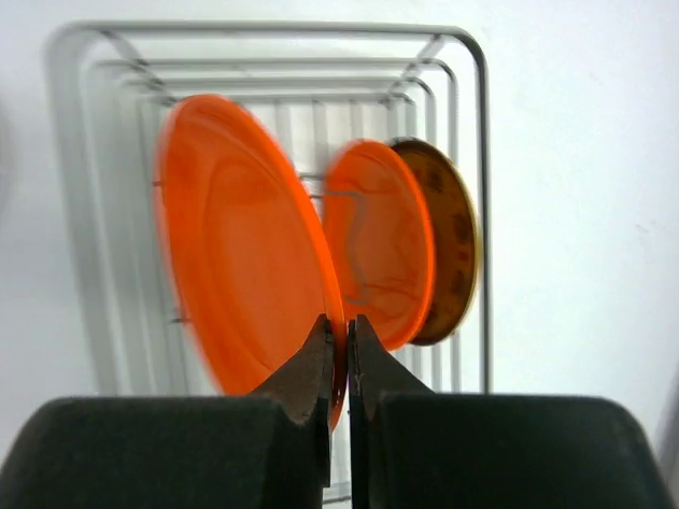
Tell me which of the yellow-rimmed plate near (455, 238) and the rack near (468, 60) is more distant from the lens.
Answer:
The rack, it's more distant.
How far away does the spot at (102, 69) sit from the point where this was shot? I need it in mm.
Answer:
The spot at (102, 69) sits about 318 mm away.
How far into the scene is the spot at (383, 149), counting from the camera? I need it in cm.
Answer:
27.3 cm from the camera.
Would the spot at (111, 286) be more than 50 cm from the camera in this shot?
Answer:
no
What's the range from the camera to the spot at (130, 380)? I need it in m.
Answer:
0.355 m, roughly.
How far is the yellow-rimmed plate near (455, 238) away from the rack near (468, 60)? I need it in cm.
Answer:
Around 19.6 cm, point to point.
